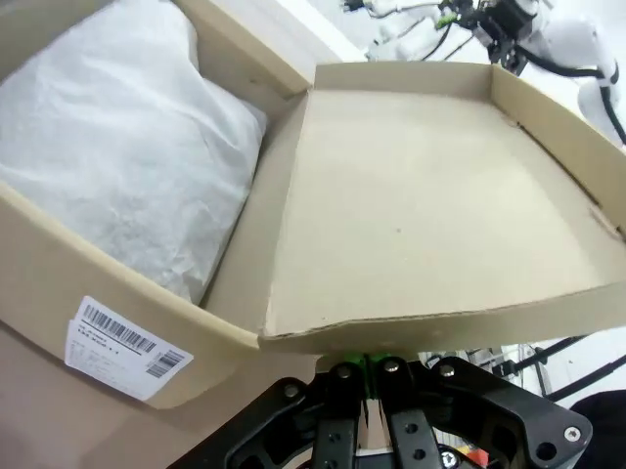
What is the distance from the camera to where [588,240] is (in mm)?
156

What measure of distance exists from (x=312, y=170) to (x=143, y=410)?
0.623 feet

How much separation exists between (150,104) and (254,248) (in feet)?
0.37

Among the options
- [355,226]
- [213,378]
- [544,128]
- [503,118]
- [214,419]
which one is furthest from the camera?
[503,118]

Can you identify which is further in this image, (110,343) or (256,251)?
(256,251)

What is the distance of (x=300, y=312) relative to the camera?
0.459 ft

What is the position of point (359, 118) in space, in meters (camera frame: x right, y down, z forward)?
(0.039, -0.108, 0.301)

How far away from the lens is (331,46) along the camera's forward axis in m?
0.48

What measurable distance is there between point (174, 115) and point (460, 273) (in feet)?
0.62

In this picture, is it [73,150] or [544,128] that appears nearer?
[73,150]

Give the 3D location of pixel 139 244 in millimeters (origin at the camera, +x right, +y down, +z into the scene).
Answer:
(-85, 2, 157)

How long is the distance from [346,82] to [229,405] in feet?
1.13

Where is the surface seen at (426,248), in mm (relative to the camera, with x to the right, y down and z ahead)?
(52, 4, 162)

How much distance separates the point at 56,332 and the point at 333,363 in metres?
0.13

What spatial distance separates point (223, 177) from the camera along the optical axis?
0.24 metres

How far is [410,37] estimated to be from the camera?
2.14 m

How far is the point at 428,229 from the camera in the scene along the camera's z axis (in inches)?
6.80

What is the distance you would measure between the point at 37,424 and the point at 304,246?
0.18m

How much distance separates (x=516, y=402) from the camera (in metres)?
0.08

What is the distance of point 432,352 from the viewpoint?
0.12 metres

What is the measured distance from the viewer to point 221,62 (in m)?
0.35

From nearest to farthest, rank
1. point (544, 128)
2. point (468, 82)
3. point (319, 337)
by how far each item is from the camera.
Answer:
point (319, 337) → point (544, 128) → point (468, 82)

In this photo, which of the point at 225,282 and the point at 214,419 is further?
the point at 214,419
